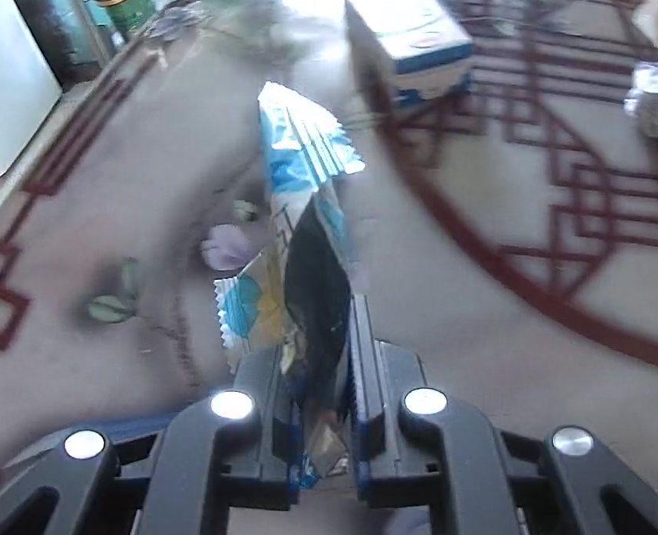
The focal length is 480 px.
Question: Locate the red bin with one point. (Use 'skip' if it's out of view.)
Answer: skip

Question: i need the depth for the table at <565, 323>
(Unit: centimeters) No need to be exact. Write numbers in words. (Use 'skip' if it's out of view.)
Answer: Nineteen centimetres.

